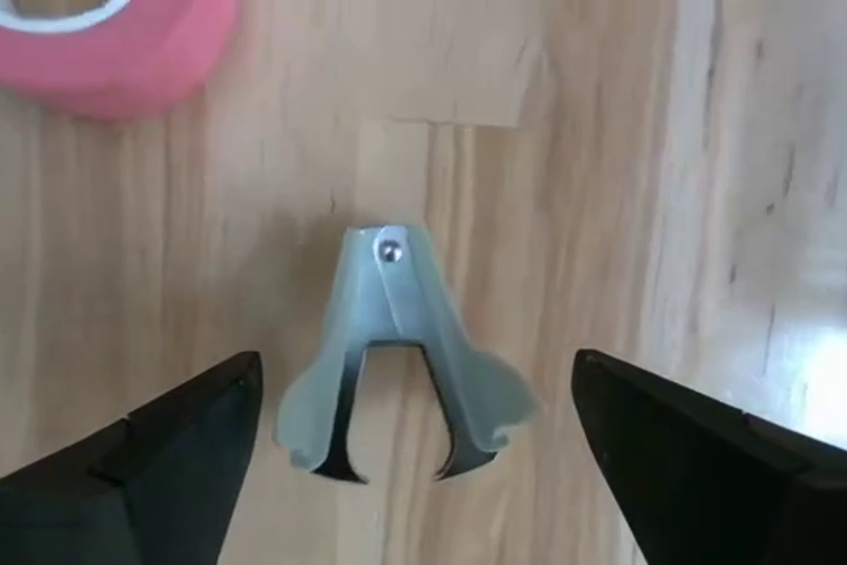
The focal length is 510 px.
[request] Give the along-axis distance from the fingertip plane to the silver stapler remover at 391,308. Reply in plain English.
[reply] In the gripper's forward direction, the gap from the tips to the silver stapler remover at 391,308 measures 0.6 centimeters.
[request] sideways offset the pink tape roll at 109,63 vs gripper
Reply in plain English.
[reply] The left/right displacement of the pink tape roll at 109,63 relative to the tool tip is 6.0 centimeters left.
